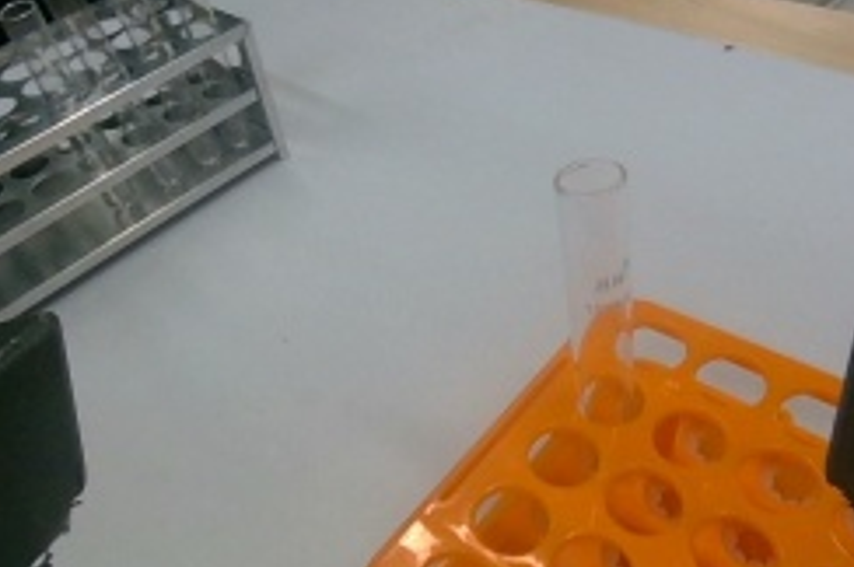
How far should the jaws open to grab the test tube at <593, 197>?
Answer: 0.5 inches.
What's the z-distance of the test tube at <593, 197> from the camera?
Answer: 6.2 inches.
